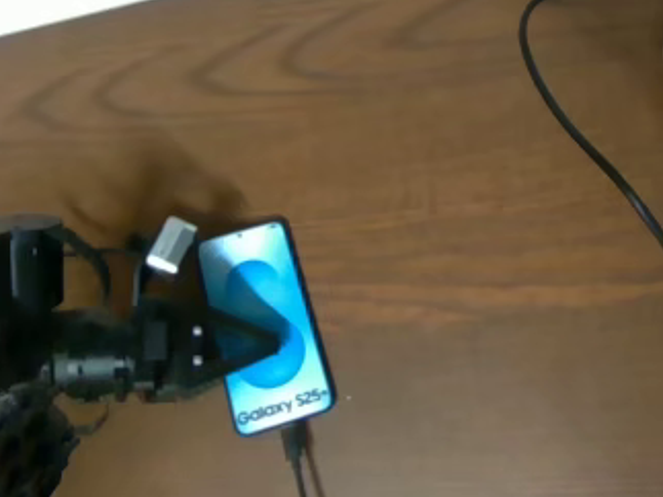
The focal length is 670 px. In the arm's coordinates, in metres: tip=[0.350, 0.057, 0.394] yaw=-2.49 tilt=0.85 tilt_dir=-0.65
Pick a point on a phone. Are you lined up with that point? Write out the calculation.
Phone: pixel (282, 389)
Going straight down, the gripper lands at: (536, 442)
Offset right in the image ≈ -0.186 m
Offset up in the image ≈ 0.038 m
Image right, in the arm's axes = (cos(yaw), sin(yaw)) = (cos(-2.49), sin(-2.49)) = (-0.795, -0.606)
Image up, in the arm's axes = (-sin(yaw), cos(yaw)) = (0.606, -0.795)
Move = offset right × image right + offset up × image up = -0.186 × (-0.795, -0.606) + 0.038 × (0.606, -0.795) = (0.171, 0.083) m
Target = tip + move = (0.350, 0.057) + (0.171, 0.083) = (0.521, 0.140) m
Length of the move = √(0.171² + 0.083²) = 0.190 m
Lined up (within 0.02 m)? 0.190 ≥ 0.02, so no
